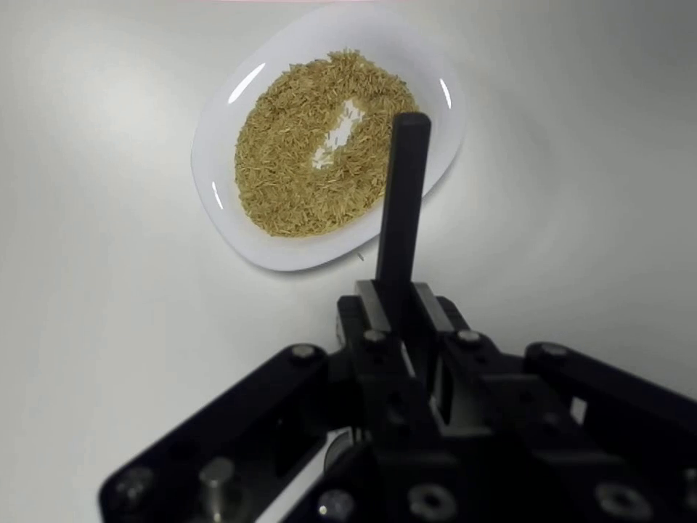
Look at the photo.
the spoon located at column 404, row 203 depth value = 162 millimeters.
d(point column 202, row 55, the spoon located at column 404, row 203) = 434 millimeters.
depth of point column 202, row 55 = 517 millimeters.
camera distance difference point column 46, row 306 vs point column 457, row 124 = 124 millimeters.
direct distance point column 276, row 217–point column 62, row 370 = 259 millimeters.
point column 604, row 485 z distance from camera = 80 millimeters.
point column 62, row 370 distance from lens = 470 millimeters.
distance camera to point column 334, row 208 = 391 millimeters.
